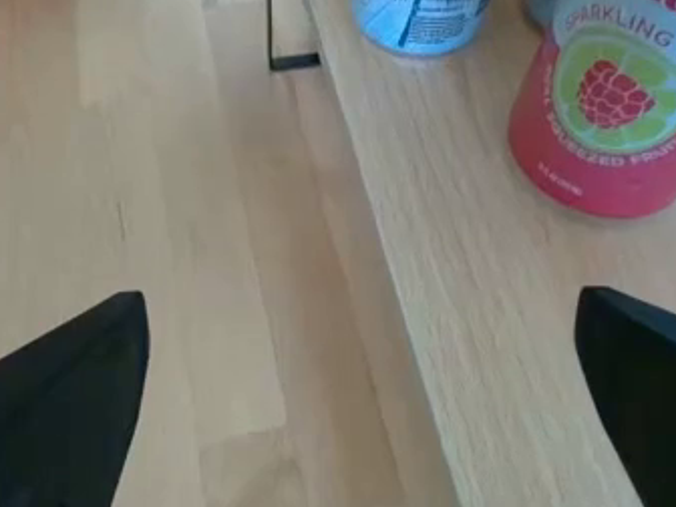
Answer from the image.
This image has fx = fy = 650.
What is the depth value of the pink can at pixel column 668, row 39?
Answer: Maybe 0.17 meters.
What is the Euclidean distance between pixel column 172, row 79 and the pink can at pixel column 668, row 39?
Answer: Approximately 0.34 meters.
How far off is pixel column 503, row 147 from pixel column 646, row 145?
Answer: It's about 0.06 meters.
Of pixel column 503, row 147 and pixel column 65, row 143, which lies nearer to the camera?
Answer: pixel column 503, row 147
